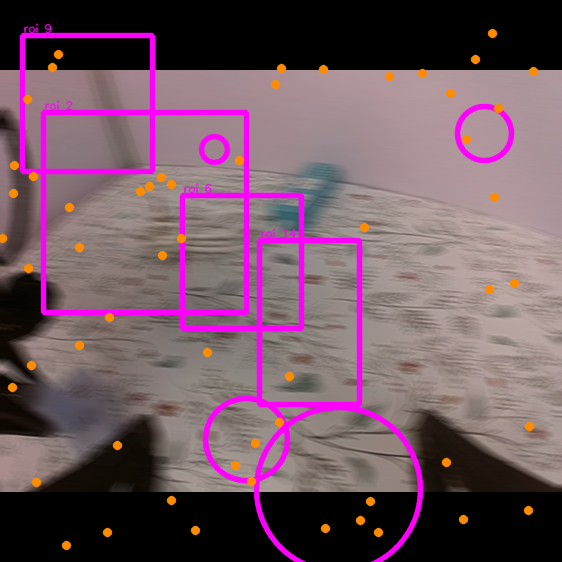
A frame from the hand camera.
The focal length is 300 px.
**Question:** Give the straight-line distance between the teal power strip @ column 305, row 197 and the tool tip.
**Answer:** 35.0 cm

